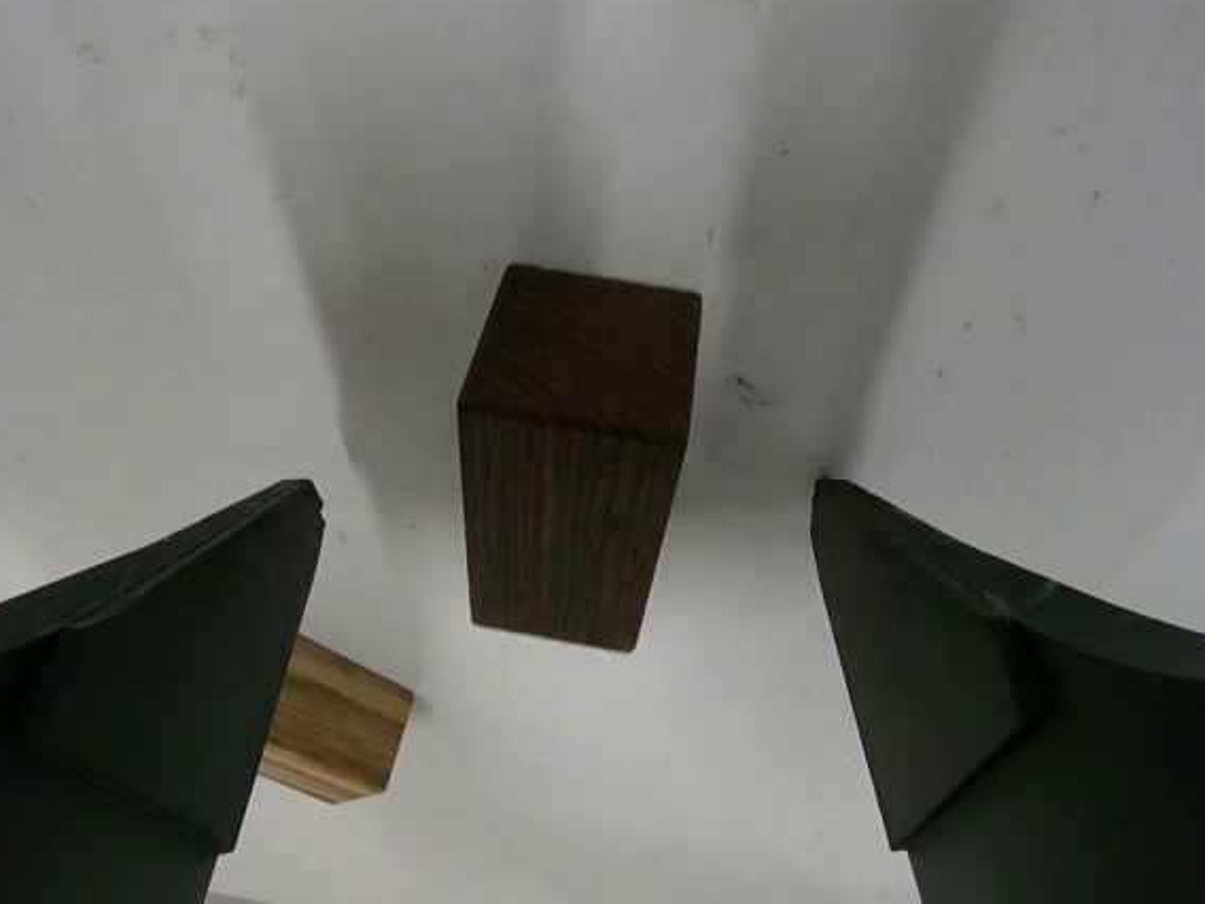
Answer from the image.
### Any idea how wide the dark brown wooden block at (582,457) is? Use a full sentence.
A grasp on the dark brown wooden block at (582,457) requires a jaw opening of about 2.9 cm.

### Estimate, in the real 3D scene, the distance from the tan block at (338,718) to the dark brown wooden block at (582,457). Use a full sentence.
The dark brown wooden block at (582,457) lies at a distance from the tan block at (338,718) of about 16.2 cm.

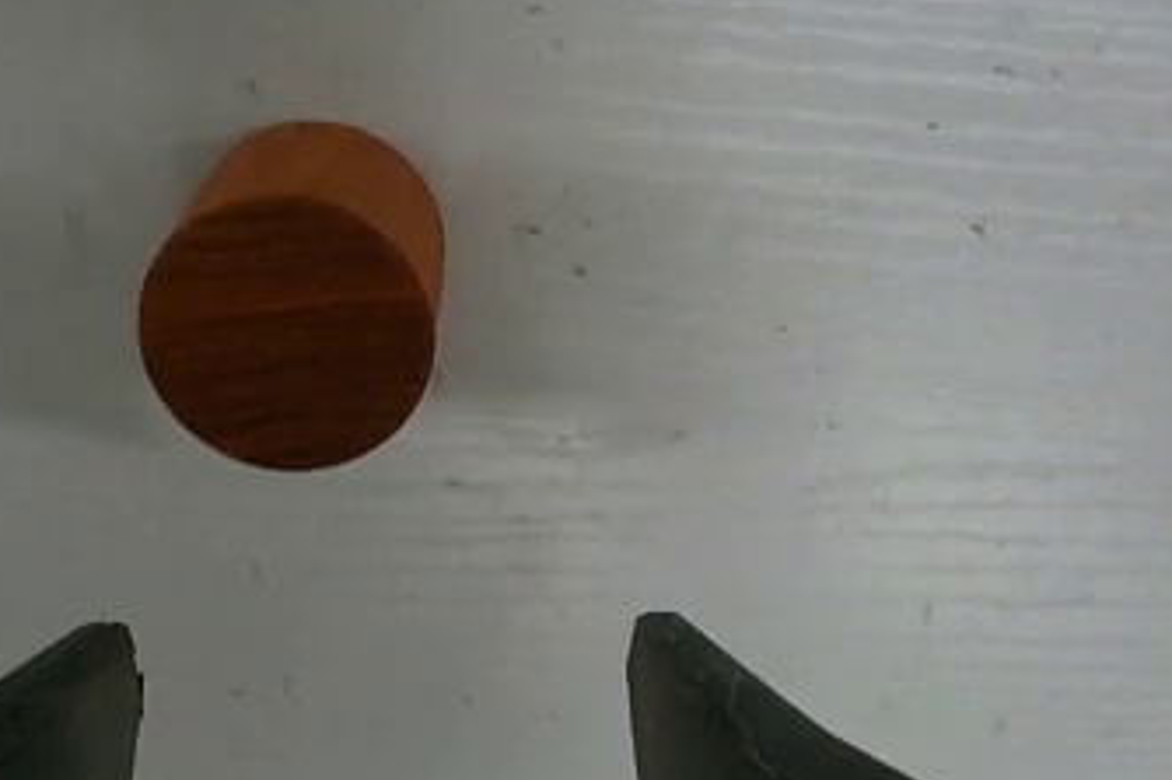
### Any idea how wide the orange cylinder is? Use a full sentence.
A grasp on the orange cylinder requires a jaw opening of about 2.8 cm.

